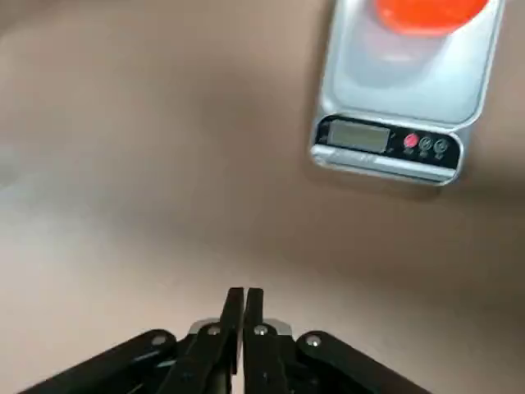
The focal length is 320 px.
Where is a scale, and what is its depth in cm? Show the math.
Position in the image: (402, 98)
Edge pixels: (325, 67), (484, 97)
Size in the image = √((484 − 325)² + (97 − 67)²) = 162 px
Actual size ≈ 14.6 cm
Distance = focal length × actual size / size in the image = 320 × 14.6 / 162 = 28.8 cm
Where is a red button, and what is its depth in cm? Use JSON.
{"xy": [411, 141], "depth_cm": 30.7}
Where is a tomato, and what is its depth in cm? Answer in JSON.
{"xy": [408, 16], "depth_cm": 24.3}
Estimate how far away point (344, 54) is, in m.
0.289
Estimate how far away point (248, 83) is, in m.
0.333
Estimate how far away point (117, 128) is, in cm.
34.6
